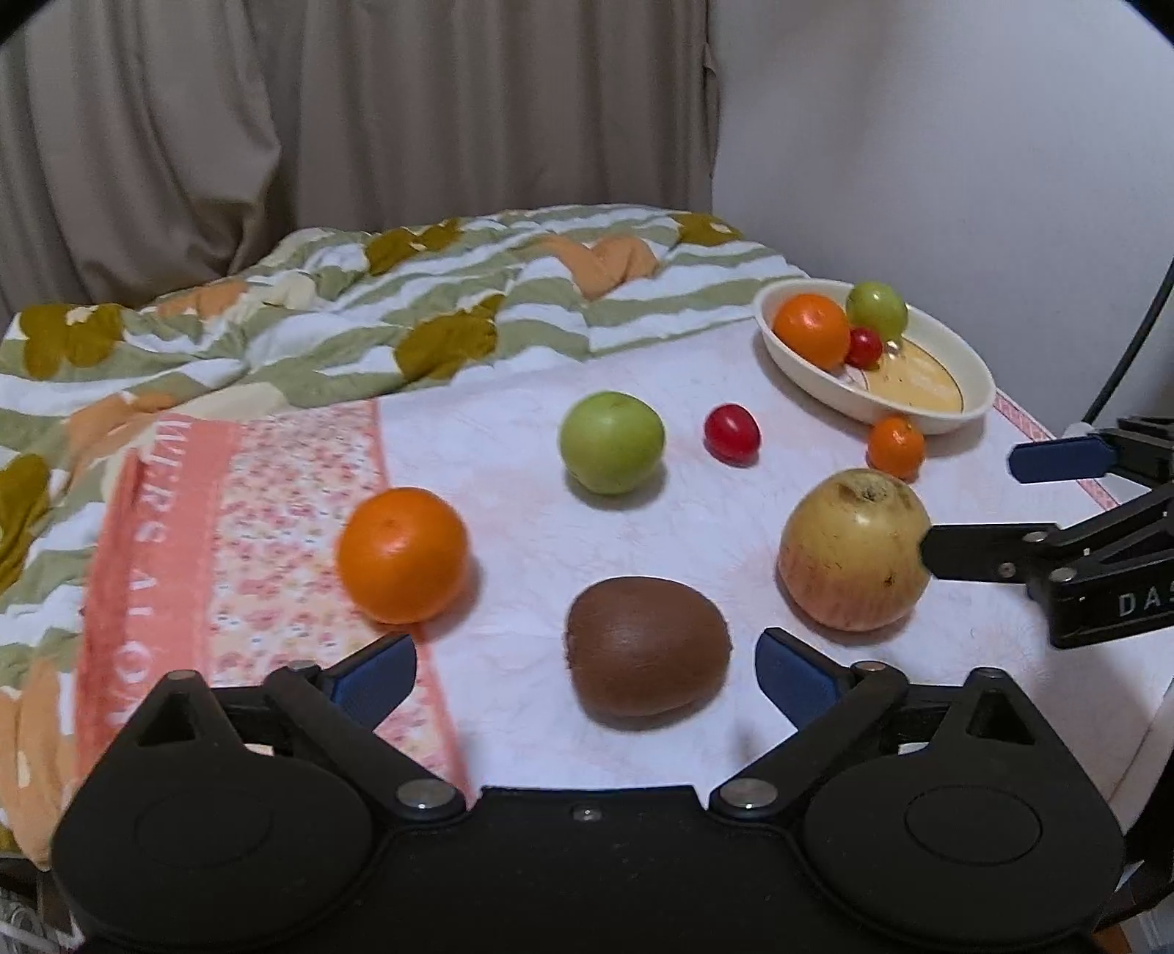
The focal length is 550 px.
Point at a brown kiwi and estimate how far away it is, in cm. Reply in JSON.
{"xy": [646, 641], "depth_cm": 18.5}
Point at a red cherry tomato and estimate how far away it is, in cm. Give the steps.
Location: (731, 432)
Edges: (732, 404), (732, 463)
Size in pixels = 463 - 404 = 59 px
True size ~ 3.3 cm
Depth = focal length * true size / size in pixels = 550 * 3.3 / 59 = 30.8 cm
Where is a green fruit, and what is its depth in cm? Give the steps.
Location: (609, 439)
Edges: (575, 405), (648, 478)
Size in pixels = sqrt((648 - 575)**2 + (478 - 405)**2) = 103 px
True size ~ 5.0 cm
Depth = focal length * true size / size in pixels = 550 * 5.0 / 103 = 26.7 cm
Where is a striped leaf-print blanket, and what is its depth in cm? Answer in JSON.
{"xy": [340, 316], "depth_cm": 75.0}
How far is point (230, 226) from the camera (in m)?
0.929
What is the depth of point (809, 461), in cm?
30.7
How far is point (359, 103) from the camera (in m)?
0.936
